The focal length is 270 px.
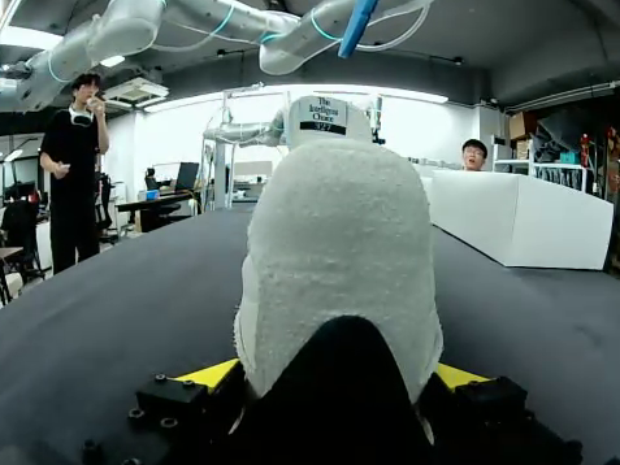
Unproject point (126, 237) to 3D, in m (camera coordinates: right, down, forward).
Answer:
(-3.243, -0.022, 4.050)

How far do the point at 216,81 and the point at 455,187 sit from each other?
205.66 inches

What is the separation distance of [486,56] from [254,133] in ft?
14.748

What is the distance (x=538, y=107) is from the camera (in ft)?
9.983

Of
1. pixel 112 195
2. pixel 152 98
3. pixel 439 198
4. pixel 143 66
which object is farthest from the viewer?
pixel 112 195

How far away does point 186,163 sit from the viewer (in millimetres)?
2056

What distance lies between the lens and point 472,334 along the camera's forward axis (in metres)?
0.173

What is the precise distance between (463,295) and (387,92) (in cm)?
489.2

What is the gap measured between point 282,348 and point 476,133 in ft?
17.619

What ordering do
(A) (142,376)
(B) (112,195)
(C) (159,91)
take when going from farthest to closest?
(B) (112,195) → (C) (159,91) → (A) (142,376)

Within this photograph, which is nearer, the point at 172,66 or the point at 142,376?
the point at 142,376

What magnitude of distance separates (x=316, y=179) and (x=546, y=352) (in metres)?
0.210

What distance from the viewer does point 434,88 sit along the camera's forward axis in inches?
160.61

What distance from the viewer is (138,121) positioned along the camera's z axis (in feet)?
15.392

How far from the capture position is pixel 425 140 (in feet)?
14.004

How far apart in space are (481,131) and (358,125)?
524.9 cm

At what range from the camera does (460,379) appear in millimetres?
77

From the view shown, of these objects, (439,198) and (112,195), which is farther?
(112,195)

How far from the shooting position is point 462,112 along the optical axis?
411.2 centimetres

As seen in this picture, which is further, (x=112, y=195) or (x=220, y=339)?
(x=112, y=195)

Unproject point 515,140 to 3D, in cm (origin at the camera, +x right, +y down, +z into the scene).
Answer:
(357.3, -178.3, 367.1)

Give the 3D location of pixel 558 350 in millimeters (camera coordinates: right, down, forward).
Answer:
(195, 86, 132)

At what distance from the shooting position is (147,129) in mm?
4758
